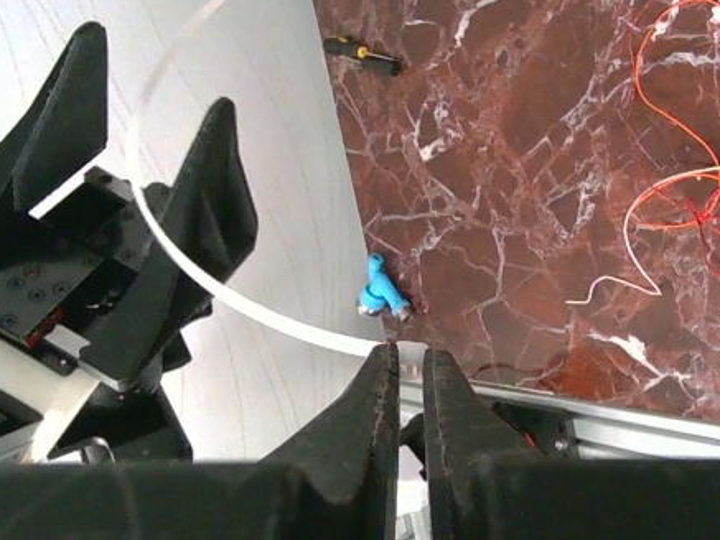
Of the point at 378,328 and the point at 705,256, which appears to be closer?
the point at 705,256

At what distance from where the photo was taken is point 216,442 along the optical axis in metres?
0.891

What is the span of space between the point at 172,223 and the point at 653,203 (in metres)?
0.412

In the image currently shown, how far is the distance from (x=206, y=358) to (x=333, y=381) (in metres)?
0.196

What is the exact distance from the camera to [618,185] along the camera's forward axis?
54.9 cm

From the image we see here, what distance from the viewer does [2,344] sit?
11.09 inches

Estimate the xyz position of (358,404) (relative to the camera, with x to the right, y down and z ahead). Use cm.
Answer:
(0.0, 2.2, 10.4)

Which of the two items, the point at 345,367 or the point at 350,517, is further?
the point at 345,367

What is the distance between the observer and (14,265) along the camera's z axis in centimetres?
28.8

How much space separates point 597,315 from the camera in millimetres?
602

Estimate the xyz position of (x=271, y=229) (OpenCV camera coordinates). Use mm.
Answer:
(-125, -57, 938)

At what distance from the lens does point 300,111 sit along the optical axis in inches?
37.96

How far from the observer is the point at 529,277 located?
671mm

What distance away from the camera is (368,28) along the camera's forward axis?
82.4 cm

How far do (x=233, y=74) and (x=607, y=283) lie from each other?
597 millimetres

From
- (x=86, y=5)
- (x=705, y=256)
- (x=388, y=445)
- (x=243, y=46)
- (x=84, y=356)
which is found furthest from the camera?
(x=243, y=46)

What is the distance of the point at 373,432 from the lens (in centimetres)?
9.0

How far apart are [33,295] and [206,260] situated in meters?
0.072

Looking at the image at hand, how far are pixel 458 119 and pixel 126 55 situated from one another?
0.443 m

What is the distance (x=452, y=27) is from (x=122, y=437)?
1.722ft

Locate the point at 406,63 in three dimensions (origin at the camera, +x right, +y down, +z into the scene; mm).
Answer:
(56, -246, 771)

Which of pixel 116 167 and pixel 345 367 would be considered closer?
pixel 116 167

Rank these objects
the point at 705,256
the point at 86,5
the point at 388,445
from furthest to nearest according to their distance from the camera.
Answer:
1. the point at 86,5
2. the point at 705,256
3. the point at 388,445
